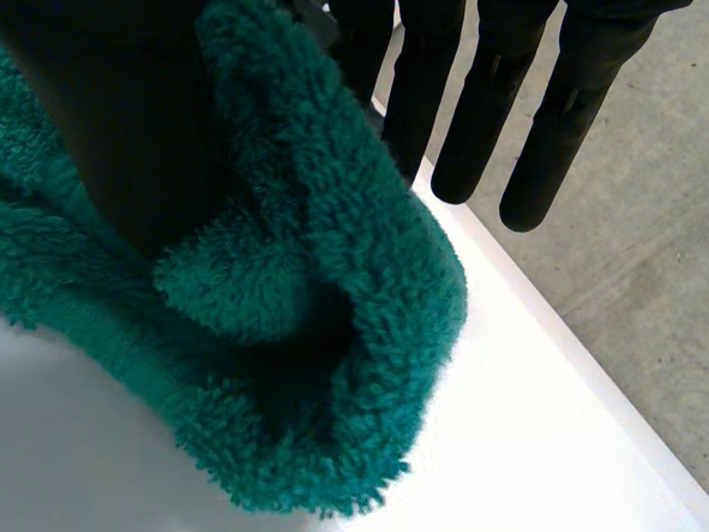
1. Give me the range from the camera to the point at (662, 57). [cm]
Its depth is about 58.2 cm.
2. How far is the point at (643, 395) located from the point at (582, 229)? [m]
roughly 0.212 m
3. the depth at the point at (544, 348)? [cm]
Roughly 38.5 cm.
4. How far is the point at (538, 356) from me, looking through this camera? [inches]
Maybe 14.1 in.
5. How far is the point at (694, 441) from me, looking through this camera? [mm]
Looks like 510 mm.
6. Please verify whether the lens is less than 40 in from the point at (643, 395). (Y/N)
Y.
